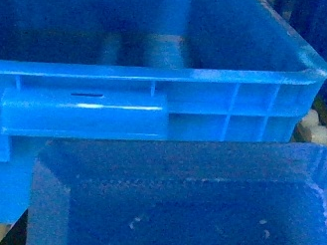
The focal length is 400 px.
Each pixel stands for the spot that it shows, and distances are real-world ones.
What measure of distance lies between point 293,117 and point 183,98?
0.263ft

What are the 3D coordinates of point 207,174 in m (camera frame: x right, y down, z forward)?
(0.007, 0.008, 0.065)

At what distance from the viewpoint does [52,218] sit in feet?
0.212

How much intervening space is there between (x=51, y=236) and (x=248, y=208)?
31 mm

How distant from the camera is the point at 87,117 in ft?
0.788

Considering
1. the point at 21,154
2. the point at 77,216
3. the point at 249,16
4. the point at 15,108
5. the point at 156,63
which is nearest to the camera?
the point at 77,216

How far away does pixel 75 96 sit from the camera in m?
0.239

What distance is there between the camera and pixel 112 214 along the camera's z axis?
6.3 centimetres

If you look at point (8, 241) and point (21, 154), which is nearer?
point (8, 241)

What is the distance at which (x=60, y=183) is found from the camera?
0.210ft

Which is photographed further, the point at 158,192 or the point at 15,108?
the point at 15,108

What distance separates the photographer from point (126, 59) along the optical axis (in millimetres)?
601

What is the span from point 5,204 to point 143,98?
14.9 cm

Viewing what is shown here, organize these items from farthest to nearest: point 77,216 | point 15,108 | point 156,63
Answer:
1. point 156,63
2. point 15,108
3. point 77,216

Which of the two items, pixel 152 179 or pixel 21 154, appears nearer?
pixel 152 179

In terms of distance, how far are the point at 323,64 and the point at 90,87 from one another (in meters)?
0.158

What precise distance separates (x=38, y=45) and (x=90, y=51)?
82 mm

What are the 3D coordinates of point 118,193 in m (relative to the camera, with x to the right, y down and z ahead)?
(-0.007, 0.011, 0.064)

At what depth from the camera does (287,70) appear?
0.304 metres

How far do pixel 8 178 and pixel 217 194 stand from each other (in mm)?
257

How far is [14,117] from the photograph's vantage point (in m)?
0.237

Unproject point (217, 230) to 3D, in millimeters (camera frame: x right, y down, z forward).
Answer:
(8, 16, 63)

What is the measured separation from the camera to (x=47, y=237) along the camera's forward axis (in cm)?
6.4
